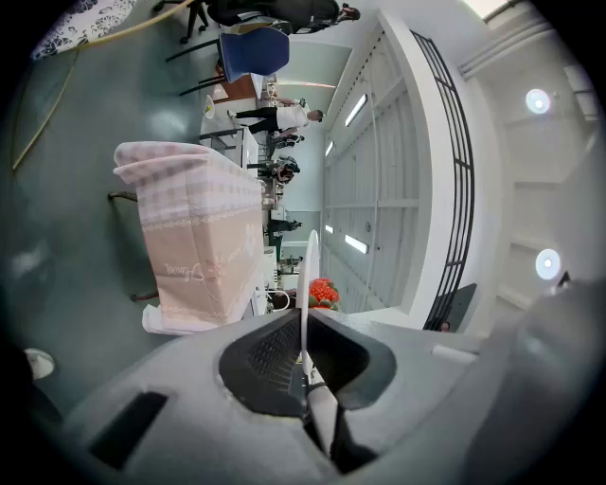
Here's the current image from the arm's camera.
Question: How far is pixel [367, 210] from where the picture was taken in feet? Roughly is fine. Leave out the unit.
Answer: 11

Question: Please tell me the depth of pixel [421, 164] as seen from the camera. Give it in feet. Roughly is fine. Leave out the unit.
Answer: 4

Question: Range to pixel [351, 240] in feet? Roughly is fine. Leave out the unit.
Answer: 11

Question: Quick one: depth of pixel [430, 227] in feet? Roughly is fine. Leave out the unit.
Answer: 4

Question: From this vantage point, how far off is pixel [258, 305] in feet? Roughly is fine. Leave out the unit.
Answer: 5

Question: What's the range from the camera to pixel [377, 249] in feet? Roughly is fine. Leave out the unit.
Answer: 9

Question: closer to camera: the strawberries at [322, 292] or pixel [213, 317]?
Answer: strawberries at [322, 292]

